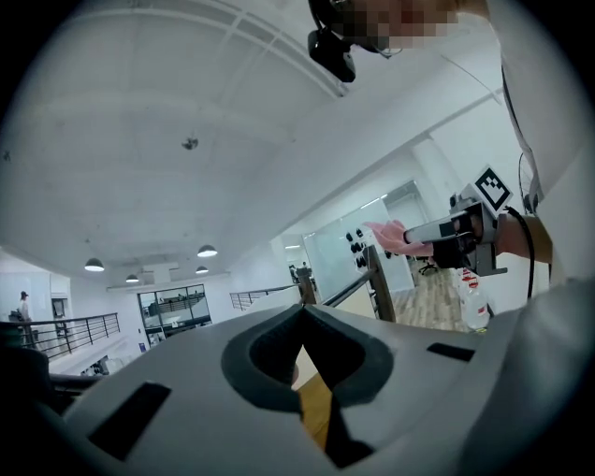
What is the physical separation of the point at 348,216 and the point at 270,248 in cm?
237.1

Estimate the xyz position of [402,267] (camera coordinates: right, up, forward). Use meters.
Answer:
(2.544, -0.735, 2.903)

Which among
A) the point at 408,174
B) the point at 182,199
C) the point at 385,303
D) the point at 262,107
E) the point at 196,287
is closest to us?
the point at 385,303

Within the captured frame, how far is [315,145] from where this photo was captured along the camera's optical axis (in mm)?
2032

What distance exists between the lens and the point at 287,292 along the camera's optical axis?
97.08 inches

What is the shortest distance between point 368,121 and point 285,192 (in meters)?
1.781

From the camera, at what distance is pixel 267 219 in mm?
3104

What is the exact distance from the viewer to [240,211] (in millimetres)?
4001

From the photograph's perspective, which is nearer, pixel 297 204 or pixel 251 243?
pixel 297 204

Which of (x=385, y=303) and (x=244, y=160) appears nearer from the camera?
(x=385, y=303)

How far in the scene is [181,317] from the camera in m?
4.426

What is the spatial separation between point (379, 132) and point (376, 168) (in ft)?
1.523

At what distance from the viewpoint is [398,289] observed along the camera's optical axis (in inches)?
116.69

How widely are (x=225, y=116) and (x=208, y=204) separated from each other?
2.390 meters

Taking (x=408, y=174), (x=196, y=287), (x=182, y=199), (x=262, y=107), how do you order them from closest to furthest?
(x=262, y=107)
(x=408, y=174)
(x=182, y=199)
(x=196, y=287)

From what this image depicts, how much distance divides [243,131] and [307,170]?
4.300 feet

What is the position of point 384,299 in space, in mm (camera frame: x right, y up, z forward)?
(1072, -774, 1508)

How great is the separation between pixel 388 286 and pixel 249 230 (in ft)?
12.997

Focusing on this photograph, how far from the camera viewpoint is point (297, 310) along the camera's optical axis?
0.318 ft

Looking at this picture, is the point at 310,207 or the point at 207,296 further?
the point at 207,296

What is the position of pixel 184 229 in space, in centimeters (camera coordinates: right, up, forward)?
(-351.4, 25.5, 374.1)

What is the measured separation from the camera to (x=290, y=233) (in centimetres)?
433.1

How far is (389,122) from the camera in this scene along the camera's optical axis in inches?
47.62
